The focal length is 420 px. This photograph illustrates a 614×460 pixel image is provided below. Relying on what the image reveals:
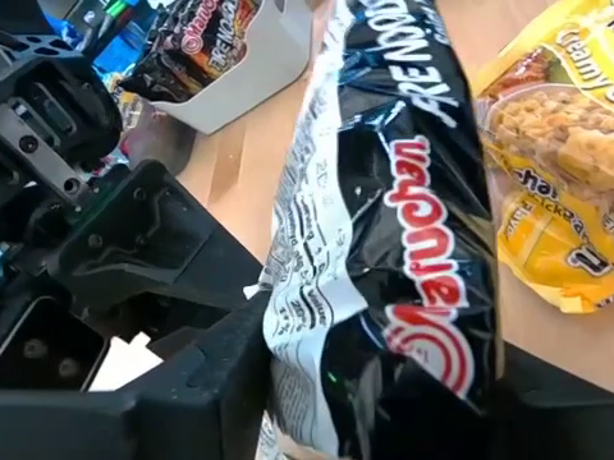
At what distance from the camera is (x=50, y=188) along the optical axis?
150 millimetres

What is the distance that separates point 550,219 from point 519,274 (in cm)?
3.1

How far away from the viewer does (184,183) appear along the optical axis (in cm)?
52.8

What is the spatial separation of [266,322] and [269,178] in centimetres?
33.5

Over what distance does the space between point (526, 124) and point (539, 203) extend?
37 millimetres

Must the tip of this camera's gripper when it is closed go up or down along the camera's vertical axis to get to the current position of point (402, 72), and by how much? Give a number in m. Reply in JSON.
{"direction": "up", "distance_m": 0.049}

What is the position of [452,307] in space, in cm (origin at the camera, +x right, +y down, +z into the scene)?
(2.1, 1.1, 6.0)

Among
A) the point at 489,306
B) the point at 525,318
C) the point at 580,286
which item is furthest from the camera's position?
the point at 525,318

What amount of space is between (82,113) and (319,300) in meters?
0.134

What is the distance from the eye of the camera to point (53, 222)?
15.6 cm

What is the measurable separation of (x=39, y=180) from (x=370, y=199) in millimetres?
134

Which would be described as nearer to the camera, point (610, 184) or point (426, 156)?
point (426, 156)

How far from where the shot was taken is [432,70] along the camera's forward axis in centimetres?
7.3

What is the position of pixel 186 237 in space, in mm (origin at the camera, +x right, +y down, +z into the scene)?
(-46, 3, 155)

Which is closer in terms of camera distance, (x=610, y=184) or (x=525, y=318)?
(x=610, y=184)

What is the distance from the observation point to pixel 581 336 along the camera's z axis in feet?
0.642

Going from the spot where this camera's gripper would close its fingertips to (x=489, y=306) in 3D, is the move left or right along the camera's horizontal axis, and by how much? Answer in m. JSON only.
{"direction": "right", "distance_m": 0.019}

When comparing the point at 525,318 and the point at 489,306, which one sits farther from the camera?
the point at 525,318

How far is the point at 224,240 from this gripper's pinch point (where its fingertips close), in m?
0.058

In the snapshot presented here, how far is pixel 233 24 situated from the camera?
0.433 metres

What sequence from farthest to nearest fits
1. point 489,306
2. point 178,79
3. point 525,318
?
point 178,79, point 525,318, point 489,306

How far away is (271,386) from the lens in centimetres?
8.5

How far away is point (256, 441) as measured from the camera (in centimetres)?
8.2

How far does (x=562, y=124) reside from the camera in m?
0.181

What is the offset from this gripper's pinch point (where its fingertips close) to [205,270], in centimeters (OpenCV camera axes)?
(-4.3, -0.6, 3.4)

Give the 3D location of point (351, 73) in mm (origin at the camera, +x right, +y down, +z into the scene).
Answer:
(8, -30, 79)

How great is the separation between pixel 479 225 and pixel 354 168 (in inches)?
0.88
